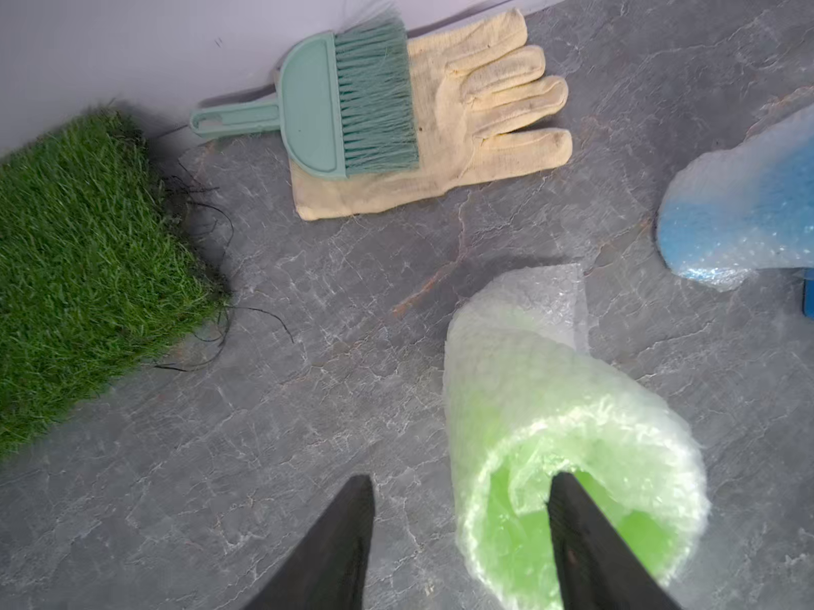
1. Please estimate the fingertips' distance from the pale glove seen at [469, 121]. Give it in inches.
Around 11.1 inches to the pale glove seen at [469, 121].
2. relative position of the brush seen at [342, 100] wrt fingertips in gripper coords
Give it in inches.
Shift 3.8 inches to the left, 3.9 inches up and 10.8 inches forward.
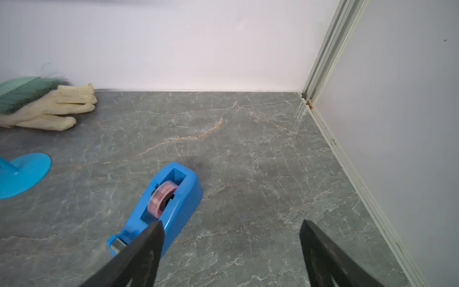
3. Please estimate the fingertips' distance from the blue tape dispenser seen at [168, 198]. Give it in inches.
Around 5.1 inches to the blue tape dispenser seen at [168, 198].
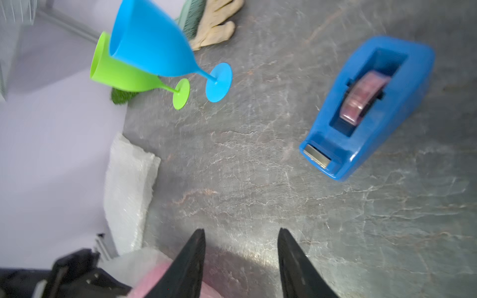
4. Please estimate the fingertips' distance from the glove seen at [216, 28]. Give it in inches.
Around 14.9 inches to the glove seen at [216, 28].
